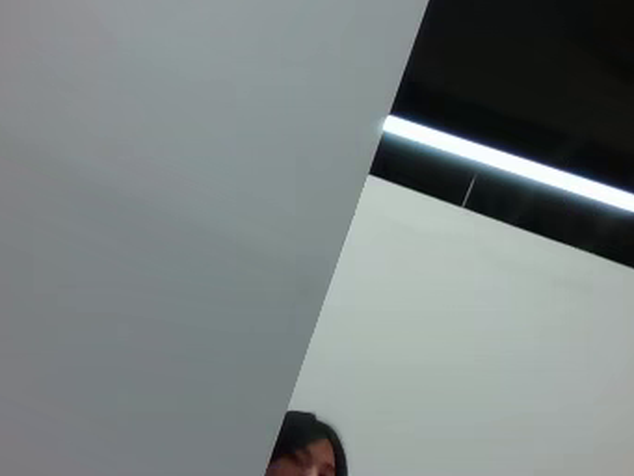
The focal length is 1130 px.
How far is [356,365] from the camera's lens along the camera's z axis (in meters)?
2.703

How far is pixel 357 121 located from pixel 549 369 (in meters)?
2.036

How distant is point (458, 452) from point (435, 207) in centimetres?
65.7

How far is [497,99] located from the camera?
11.458 ft

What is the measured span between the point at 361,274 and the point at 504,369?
41.4cm

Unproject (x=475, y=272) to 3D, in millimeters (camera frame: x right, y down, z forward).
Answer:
(399, 88, 2920)

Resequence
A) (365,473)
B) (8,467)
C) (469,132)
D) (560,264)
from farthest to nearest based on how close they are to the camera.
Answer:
(469,132) → (560,264) → (365,473) → (8,467)

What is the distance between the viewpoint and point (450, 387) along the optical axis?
8.993 ft

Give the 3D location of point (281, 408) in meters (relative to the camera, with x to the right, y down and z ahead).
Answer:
(-0.026, 0.125, 0.827)

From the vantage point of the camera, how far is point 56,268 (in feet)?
2.698

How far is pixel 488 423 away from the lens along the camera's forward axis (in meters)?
2.728

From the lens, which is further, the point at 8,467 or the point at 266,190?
the point at 266,190

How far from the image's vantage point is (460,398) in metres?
2.735

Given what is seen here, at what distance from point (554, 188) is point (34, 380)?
2881 millimetres

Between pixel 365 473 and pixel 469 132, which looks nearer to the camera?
pixel 365 473

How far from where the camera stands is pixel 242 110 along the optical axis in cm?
90.4

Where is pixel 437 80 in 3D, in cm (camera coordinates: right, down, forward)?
(36.7, -48.1, 351.4)

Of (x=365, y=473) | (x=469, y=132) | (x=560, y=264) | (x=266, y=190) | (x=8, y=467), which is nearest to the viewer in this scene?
(x=8, y=467)

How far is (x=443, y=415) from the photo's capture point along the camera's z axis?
270.7 cm

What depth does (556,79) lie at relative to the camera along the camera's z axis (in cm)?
334.5

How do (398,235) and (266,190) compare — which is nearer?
(266,190)

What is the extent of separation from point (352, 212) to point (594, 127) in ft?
8.955

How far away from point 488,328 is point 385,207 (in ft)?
1.307
